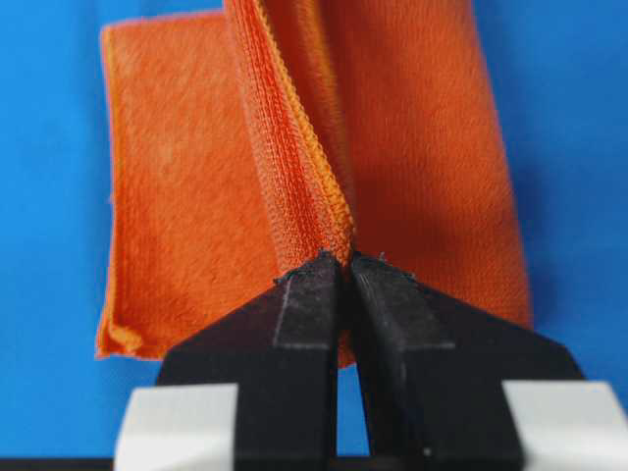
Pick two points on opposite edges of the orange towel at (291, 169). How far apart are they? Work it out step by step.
Real span ≈ 14.2 cm
Edge pixels: (112, 186), (502, 151)
Span in the image = √((502 − 112)² + (186 − 151)²) = 392 px
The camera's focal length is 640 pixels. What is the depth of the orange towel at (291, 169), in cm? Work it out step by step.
Distance = focal length × real span / span in the image = 640 × 14.2 / 392 = 23.2 cm
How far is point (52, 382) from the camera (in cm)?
24.5
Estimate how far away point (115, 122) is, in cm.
24.3
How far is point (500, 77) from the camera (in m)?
0.24
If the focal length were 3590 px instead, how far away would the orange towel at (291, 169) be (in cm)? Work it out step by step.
Distance = focal length × real span / span in the image = 3590 × 14.2 / 392 = 130.0 cm
